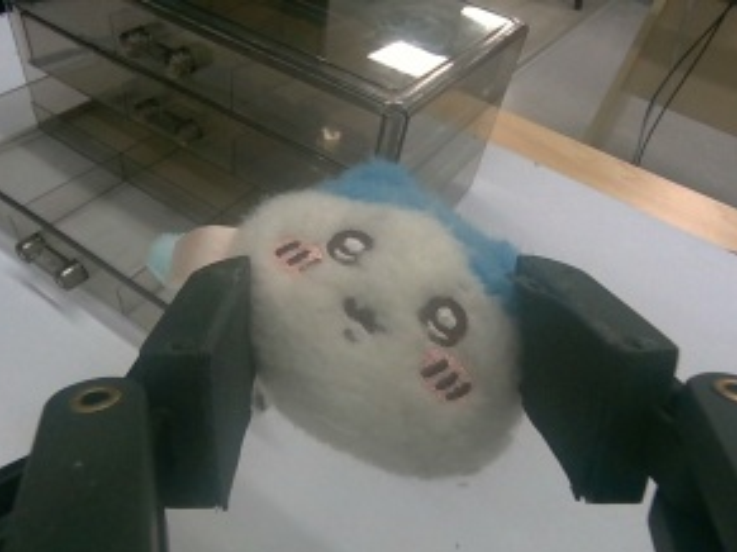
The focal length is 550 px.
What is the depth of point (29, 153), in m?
0.31
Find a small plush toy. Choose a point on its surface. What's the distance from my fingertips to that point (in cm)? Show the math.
Where the fingertips would meet: at (387, 335), depth ≈ 11.2 cm
Small plush toy: at (386, 335), depth ≈ 9.0 cm
Forward = object depth − fingertip depth = 9.0 − 11.2 = -2.2 cm
Right of the fingertips ≈ -0.2 cm
Down from the fingertips ≈ -0.1 cm
Distance = √(forward² + right² + down²) = √((-2.2)² + (-0.2)² + (-0.1)²) = 2.2 cm
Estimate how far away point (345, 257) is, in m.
0.09
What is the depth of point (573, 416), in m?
0.08
